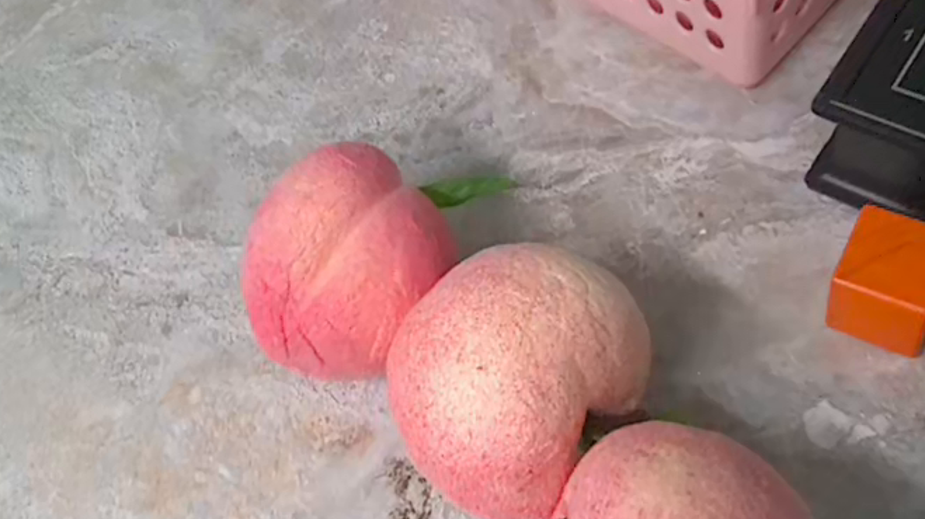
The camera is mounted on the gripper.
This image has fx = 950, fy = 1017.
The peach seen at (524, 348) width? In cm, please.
Maybe 7.5 cm.
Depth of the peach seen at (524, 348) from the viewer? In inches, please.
Roughly 10.2 in.
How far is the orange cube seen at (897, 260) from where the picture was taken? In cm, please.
The orange cube seen at (897, 260) sits about 28.6 cm away.
